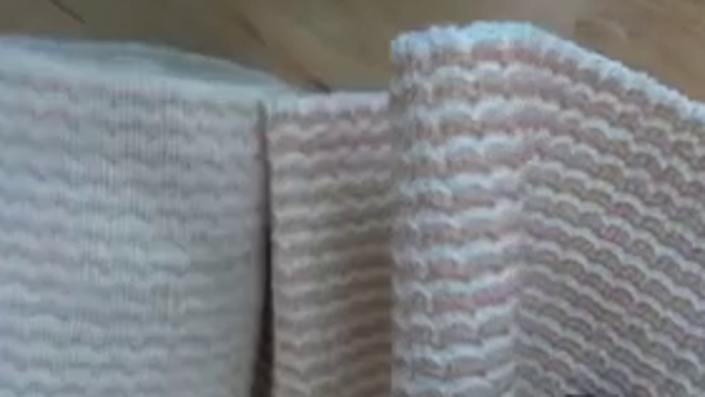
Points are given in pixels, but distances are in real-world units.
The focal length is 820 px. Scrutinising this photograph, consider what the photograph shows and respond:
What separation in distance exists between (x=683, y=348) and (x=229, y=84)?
0.066 m

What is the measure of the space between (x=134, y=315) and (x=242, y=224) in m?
0.018

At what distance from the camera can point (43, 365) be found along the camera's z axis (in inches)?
4.36

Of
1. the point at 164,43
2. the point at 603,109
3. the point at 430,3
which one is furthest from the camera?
the point at 164,43

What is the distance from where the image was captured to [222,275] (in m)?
0.112

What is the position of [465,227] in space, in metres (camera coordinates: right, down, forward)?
(0.014, 0.003, 0.098)

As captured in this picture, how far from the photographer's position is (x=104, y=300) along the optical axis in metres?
0.109

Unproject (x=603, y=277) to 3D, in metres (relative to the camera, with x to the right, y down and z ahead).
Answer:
(0.030, 0.009, 0.096)

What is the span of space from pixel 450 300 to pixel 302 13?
0.175 ft

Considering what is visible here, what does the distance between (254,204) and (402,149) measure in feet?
0.074

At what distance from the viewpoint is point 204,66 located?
13.1 centimetres

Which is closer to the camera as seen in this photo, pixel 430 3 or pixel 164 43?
pixel 430 3

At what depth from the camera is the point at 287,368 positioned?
0.116 meters

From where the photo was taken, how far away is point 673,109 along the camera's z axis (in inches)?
3.52

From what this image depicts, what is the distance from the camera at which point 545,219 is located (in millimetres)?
99

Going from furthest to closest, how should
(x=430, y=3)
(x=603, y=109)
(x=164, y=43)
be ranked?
(x=164, y=43) > (x=430, y=3) > (x=603, y=109)

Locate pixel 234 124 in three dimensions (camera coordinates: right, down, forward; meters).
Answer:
(-0.014, -0.009, 0.110)

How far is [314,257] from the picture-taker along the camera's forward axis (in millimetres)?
112

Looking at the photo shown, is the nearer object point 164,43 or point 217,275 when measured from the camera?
point 217,275

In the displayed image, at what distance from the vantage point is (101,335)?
0.361 ft

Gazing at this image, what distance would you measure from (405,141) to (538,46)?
0.77 inches

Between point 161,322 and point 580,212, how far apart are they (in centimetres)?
5.6
